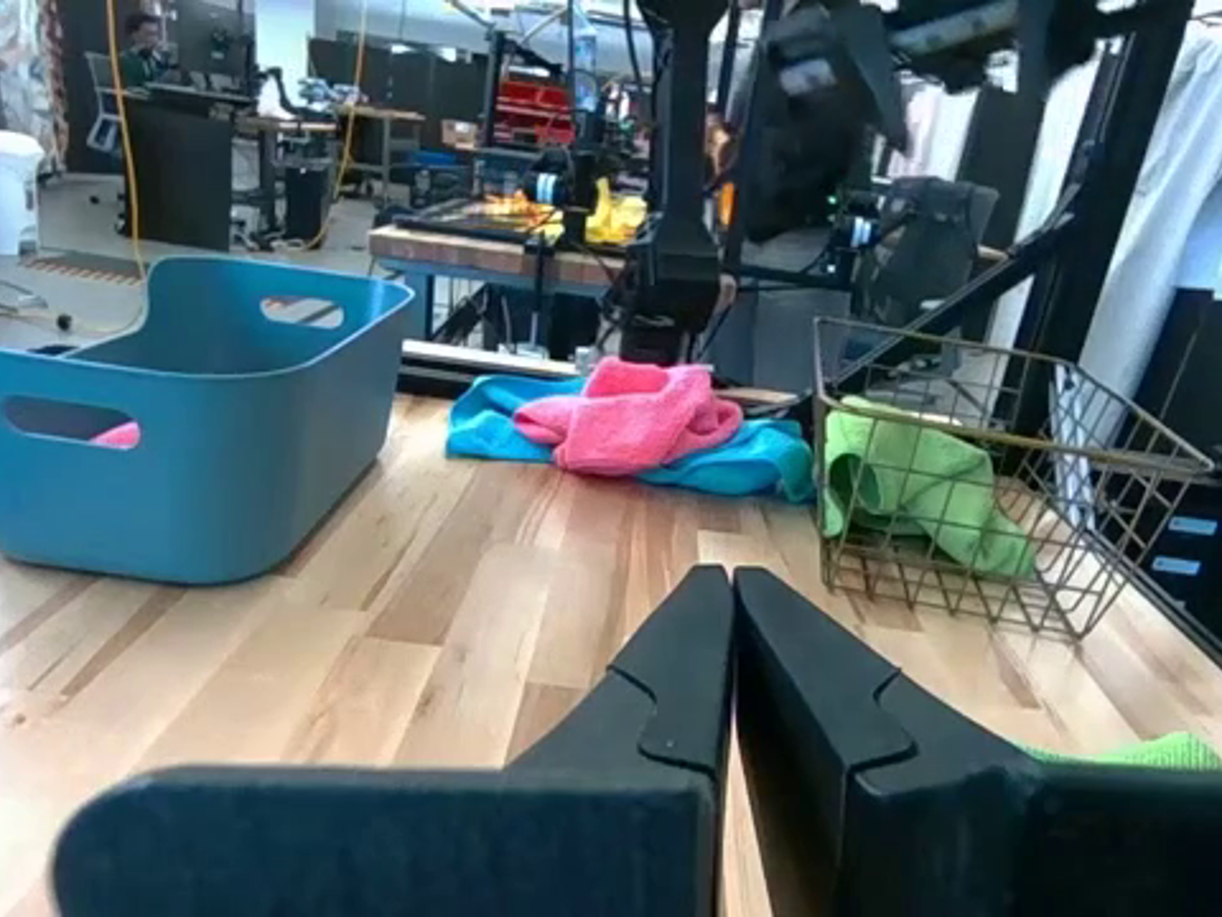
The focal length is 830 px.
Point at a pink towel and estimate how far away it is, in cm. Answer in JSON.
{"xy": [647, 416], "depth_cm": 62.2}
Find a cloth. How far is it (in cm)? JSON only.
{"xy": [907, 475], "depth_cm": 55.1}
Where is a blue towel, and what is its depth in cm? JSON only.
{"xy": [762, 462], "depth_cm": 62.2}
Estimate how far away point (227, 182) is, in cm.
498.6
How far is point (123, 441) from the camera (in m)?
0.39
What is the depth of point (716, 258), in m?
0.71
